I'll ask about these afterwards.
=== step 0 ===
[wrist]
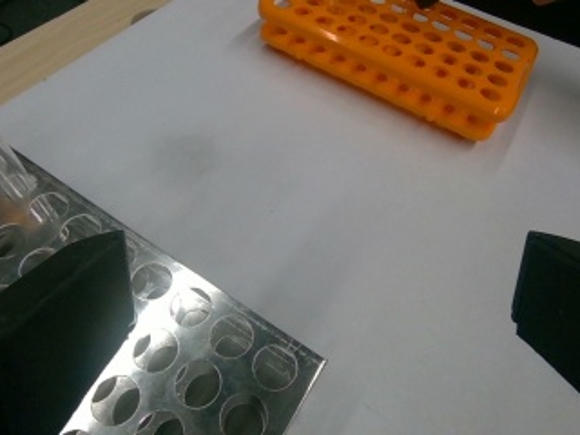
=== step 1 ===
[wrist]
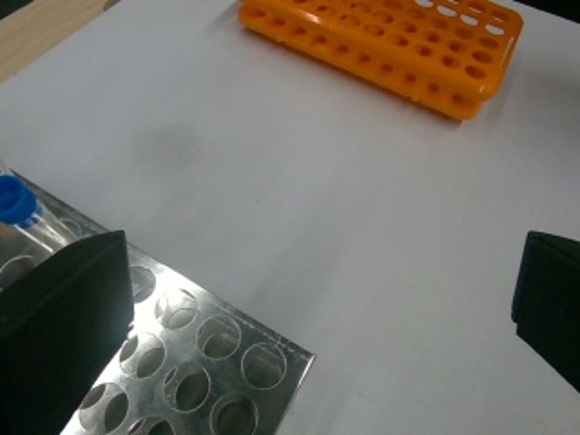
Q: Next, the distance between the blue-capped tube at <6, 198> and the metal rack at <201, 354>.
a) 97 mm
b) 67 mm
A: a
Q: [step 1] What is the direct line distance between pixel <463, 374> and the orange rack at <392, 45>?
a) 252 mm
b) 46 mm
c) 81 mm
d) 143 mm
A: a
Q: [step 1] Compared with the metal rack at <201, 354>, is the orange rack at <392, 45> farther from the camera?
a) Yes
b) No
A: a
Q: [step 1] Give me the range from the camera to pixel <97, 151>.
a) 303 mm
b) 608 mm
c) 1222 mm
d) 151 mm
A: a
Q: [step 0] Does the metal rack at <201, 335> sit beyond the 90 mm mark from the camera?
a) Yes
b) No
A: a
